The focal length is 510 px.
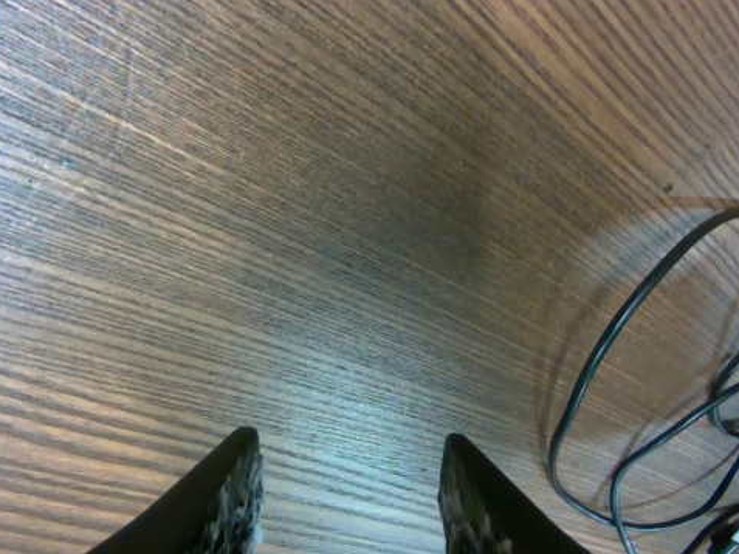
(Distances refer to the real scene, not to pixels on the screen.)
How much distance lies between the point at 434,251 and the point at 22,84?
0.097m

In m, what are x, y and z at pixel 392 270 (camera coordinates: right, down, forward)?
(0.006, -0.002, 0.134)

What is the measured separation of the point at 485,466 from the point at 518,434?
0.398ft

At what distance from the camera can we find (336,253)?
126 mm

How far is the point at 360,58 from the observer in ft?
0.346

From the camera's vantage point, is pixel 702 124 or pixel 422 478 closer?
pixel 702 124

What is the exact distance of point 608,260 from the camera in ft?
0.522

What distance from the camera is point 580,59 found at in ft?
0.401

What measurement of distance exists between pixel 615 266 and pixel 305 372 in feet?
0.338

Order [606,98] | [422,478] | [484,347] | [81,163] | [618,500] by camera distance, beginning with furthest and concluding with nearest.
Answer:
[618,500] → [422,478] → [484,347] → [606,98] → [81,163]

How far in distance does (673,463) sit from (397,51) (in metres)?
0.238

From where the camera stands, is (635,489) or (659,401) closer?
(659,401)

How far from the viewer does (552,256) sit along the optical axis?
0.150 m

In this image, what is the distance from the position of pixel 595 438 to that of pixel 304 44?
0.622 feet

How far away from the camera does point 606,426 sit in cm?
20.7

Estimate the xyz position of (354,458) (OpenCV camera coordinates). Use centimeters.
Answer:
(-0.5, 6.0, 16.6)

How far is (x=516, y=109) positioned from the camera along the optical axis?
123 mm

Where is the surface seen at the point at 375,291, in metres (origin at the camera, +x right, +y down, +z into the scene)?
(0.002, 0.004, 0.136)

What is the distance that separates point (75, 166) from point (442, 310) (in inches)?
3.87

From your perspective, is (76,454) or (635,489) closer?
(76,454)

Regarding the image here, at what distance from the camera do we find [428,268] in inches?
5.42

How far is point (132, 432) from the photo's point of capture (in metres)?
0.133

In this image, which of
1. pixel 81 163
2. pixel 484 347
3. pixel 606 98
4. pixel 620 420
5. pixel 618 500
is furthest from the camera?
pixel 618 500
